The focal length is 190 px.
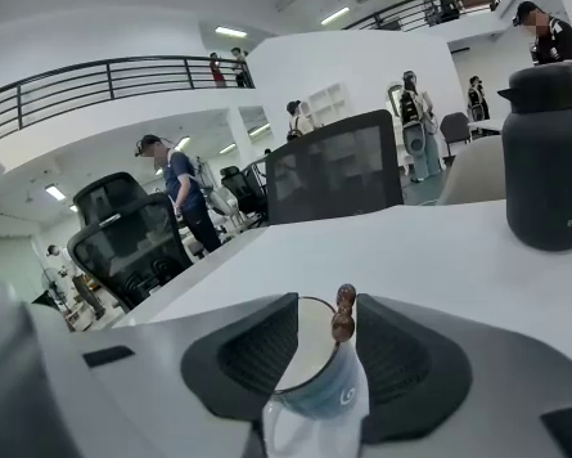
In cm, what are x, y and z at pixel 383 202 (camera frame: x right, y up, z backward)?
(22.7, 5.9, -41.3)

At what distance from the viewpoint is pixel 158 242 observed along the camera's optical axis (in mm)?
832

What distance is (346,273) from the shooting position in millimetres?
293

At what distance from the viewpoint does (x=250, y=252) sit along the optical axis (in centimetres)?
54.2

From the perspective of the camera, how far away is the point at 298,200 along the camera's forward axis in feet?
1.960

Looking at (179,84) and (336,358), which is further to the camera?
(179,84)

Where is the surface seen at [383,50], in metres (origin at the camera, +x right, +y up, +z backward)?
(1.420, 2.789, -2.031)

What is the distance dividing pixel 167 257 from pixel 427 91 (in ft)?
11.790

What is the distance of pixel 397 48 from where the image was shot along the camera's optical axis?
1.894 metres

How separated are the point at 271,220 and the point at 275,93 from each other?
4.045 metres

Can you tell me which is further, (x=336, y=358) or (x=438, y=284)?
(x=438, y=284)

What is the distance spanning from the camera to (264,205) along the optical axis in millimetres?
3189

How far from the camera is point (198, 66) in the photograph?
3.084 meters

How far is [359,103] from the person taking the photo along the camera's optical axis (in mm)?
2699

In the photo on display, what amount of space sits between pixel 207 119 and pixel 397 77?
382.8cm

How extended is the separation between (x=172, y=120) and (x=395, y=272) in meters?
4.176

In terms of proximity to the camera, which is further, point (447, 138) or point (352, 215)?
point (447, 138)

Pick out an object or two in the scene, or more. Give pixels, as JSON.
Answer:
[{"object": "spoon", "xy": [345, 313]}, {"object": "blue outer wall", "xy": [320, 389]}]
